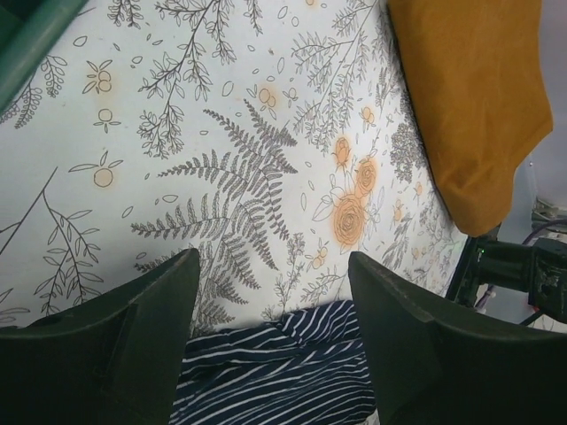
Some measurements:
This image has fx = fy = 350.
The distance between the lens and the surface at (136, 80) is 16.0cm.
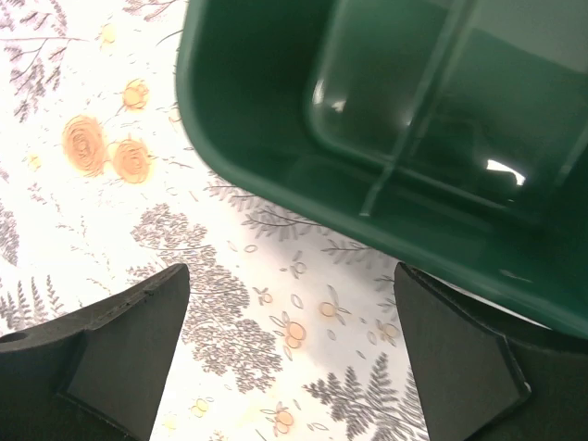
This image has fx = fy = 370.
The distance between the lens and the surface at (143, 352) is 10.3cm.
